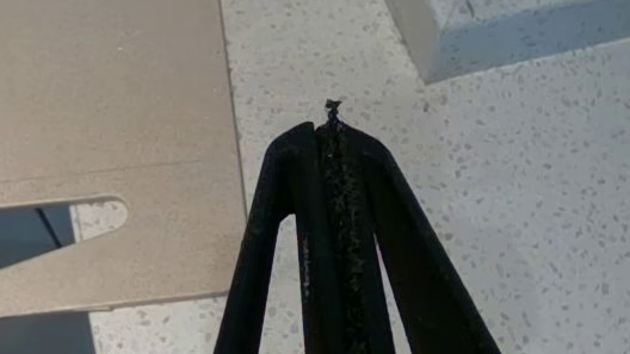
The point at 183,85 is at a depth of 34 cm.
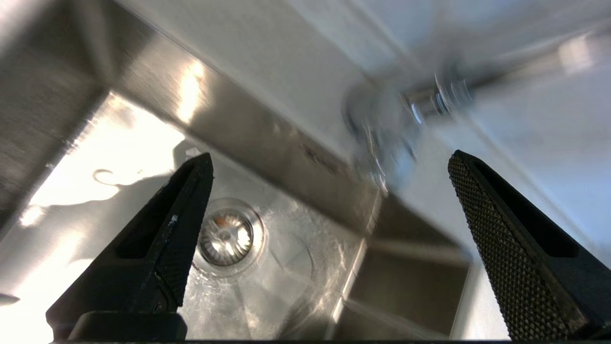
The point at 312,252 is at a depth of 53 cm.
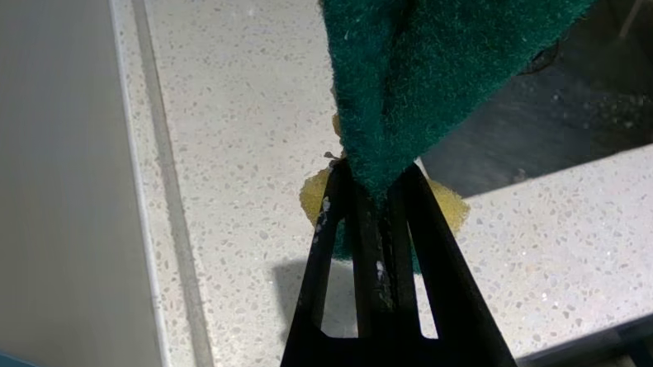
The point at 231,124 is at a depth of 36 cm.
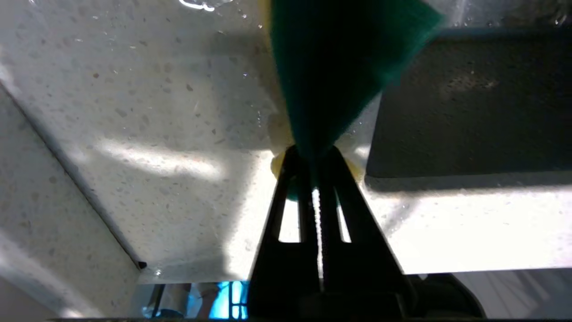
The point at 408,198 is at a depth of 17 cm.
